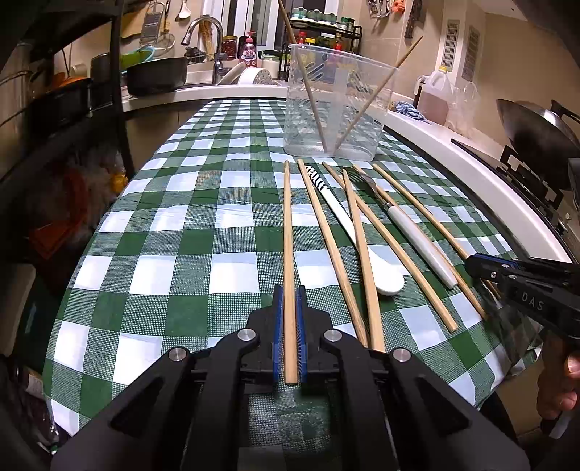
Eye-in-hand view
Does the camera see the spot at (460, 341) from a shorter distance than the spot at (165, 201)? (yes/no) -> Yes.
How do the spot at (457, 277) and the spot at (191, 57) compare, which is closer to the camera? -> The spot at (457, 277).
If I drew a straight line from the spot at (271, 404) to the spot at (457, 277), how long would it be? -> 16.9cm.
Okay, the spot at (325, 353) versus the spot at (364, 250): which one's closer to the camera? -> The spot at (325, 353).
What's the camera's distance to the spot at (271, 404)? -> 8.3cm.
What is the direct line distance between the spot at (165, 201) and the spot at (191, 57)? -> 103.4cm.
